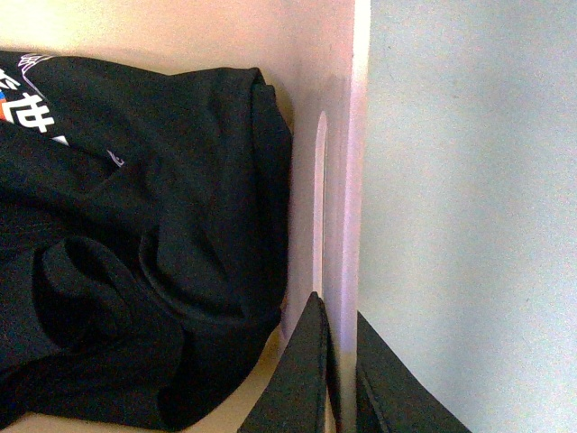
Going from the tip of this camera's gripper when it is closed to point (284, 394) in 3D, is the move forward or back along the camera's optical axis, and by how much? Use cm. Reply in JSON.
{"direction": "back", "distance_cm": 3.5}

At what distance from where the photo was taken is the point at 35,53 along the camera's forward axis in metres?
0.228

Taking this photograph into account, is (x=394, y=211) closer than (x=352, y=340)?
No

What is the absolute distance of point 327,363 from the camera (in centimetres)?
8.4

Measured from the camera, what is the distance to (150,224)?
9.09 inches

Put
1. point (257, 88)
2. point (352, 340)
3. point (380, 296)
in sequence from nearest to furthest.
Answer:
point (352, 340) < point (257, 88) < point (380, 296)

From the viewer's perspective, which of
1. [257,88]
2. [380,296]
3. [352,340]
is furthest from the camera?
[380,296]

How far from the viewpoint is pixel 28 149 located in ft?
0.748

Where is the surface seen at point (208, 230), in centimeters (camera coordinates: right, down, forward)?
(-4.6, 0.6, 20.8)

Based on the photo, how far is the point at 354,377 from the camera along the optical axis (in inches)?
2.90

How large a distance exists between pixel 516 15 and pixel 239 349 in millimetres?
415

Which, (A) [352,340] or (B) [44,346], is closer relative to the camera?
(A) [352,340]

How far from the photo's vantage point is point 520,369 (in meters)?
0.349

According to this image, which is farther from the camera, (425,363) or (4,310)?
(425,363)

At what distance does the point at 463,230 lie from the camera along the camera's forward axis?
350 millimetres

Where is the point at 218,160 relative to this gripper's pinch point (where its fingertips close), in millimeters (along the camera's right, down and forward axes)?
(-48, -58, 107)

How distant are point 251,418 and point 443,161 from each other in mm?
343

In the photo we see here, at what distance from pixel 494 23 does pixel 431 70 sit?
85 mm

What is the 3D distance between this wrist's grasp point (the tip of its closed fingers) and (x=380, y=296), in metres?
0.258

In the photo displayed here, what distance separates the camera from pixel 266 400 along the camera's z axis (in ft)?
0.210

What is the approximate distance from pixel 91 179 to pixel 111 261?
0.056 meters

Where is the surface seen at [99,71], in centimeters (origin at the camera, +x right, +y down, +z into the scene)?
(-11.7, -9.2, 22.0)

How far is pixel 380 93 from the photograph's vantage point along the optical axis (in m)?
0.349

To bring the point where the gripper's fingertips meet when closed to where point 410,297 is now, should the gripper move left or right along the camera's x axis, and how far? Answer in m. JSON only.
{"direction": "right", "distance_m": 0.109}

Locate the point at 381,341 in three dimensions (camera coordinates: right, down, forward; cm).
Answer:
(2.0, 2.6, 7.8)

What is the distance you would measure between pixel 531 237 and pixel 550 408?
6.59 inches

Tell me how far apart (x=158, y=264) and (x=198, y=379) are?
8.3 cm
